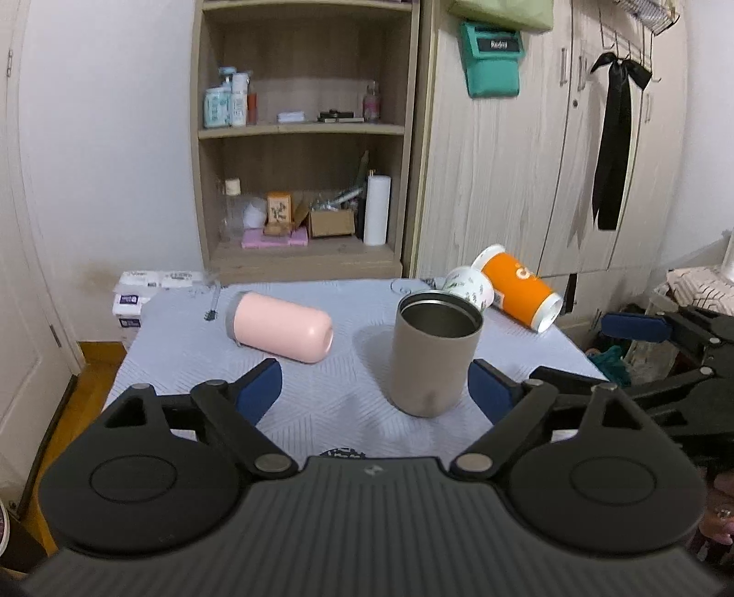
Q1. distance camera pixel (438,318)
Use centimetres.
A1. about 31.1cm

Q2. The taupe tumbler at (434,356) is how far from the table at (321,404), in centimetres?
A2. about 12.4cm

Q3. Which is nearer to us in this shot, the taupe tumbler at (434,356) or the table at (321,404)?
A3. the taupe tumbler

